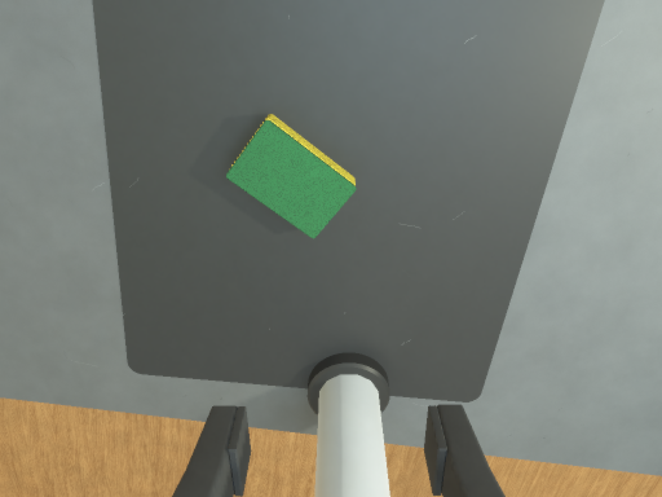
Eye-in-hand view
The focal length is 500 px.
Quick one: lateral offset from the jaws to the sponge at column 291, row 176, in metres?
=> 0.036 m to the left
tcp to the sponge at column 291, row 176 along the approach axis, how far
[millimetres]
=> 297 mm
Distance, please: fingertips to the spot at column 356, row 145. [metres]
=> 0.327 m
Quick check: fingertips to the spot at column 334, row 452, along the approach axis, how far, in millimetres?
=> 204 mm
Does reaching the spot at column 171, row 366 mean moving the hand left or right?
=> left
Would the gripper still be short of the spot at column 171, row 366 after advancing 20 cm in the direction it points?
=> yep
